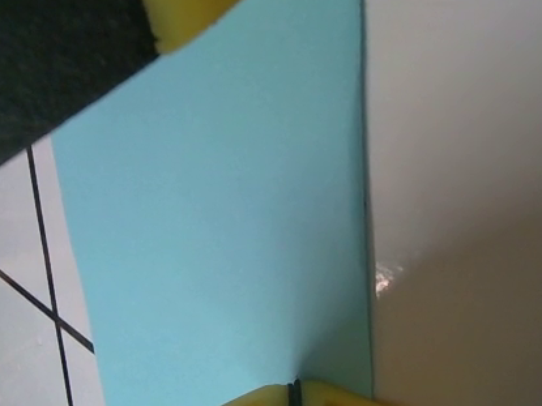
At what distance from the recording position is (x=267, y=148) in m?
0.086

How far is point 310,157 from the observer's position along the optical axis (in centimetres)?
7.9

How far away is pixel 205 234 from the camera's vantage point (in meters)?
0.102

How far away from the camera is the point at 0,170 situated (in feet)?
0.563

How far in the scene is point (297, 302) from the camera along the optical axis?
0.089 m

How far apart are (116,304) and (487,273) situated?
0.103m

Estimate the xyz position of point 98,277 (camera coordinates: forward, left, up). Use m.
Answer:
(0.141, 0.047, -0.020)

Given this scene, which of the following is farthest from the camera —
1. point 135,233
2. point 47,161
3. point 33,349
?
point 33,349

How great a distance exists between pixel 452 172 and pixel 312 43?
0.027 m

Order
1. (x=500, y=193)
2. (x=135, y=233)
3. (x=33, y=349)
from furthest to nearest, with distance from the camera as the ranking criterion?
(x=33, y=349) → (x=135, y=233) → (x=500, y=193)

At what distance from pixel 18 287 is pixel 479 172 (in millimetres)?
176

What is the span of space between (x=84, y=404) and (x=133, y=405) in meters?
0.037

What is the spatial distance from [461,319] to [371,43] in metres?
0.038

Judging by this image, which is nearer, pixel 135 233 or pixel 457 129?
pixel 457 129

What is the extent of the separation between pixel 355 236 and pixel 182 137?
0.138 ft

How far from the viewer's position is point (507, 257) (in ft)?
0.202

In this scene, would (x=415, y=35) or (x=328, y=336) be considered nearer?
(x=415, y=35)

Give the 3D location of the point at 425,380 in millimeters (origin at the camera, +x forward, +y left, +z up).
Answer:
(74, -23, -26)

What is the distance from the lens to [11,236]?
0.181m

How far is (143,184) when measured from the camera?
4.49 inches

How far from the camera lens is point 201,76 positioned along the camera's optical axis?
0.093m

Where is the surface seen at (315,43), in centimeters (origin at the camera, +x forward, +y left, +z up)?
(7.4, -0.6, 2.3)

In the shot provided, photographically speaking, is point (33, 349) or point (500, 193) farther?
point (33, 349)
